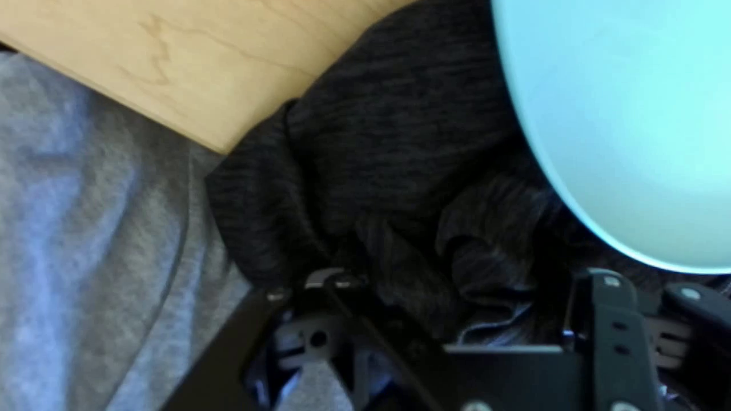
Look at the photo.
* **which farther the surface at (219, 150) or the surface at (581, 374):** the surface at (219, 150)
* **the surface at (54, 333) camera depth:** 10.7 cm
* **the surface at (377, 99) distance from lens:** 13.2 cm
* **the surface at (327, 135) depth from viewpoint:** 13.6 cm
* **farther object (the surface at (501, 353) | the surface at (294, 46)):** the surface at (294, 46)
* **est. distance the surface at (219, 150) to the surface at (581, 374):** 13.0 cm
